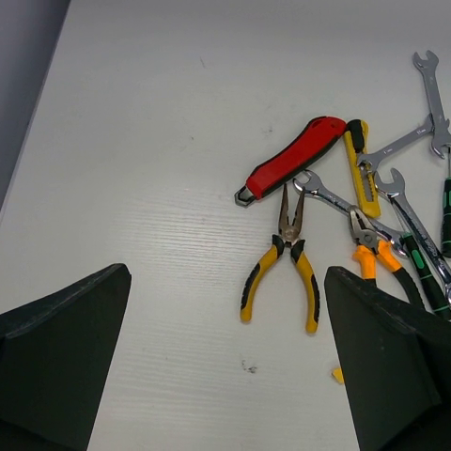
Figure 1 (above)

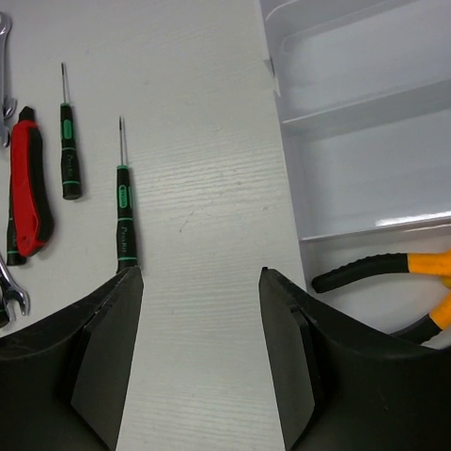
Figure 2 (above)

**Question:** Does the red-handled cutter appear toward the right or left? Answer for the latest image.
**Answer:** Left

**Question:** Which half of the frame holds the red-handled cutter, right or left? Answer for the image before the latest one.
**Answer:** Right

